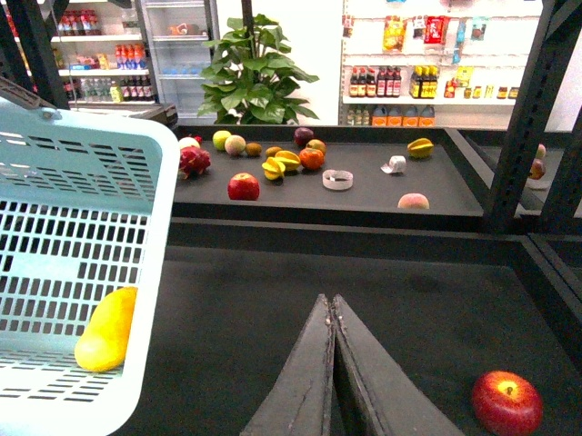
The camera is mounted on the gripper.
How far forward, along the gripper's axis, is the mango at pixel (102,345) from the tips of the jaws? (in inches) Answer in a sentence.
The approach depth from the fingertips to the mango at pixel (102,345) is about 7.4 in.
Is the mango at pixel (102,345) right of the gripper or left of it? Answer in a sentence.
Horizontally, the mango at pixel (102,345) is offset from the gripper to the left.
